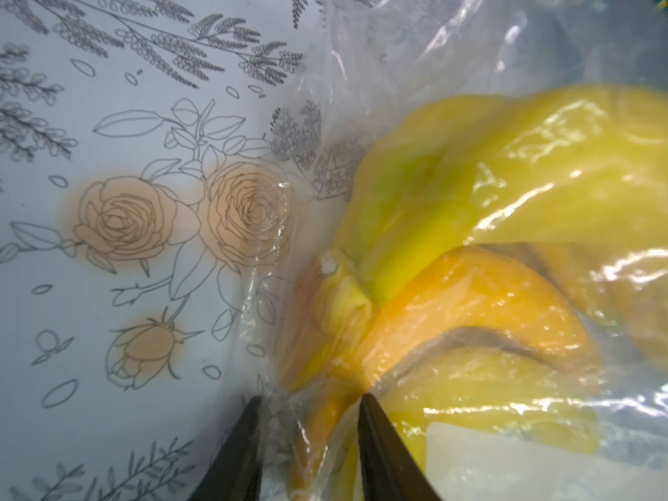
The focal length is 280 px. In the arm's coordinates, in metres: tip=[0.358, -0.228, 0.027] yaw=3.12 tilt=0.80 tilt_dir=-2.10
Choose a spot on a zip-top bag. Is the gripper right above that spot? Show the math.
Zip-top bag: at (380, 65)
Where the gripper would land: (308, 407)
Gap right in the image ~ 0.047 m
Gap up in the image ~ 0.152 m
Image right, in the arm's axes = (cos(yaw), sin(yaw)) = (cos(3.12), sin(3.12)) = (-1.000, 0.022)
Image up, in the arm's axes = (-sin(yaw), cos(yaw)) = (-0.022, -1.000)
Move = gap right * image right + gap up * image up = 0.047 * (-1.000, 0.022) + 0.152 * (-0.022, -1.000) = (-0.050, -0.151) m
Target = tip + move = (0.358, -0.228) + (-0.050, -0.151) = (0.308, -0.379) m
Length of the move = sqrt((-0.050)**2 + (-0.151)**2) = 0.159 m
Lined up (within 0.02 m)? 0.159 >= 0.02, so no
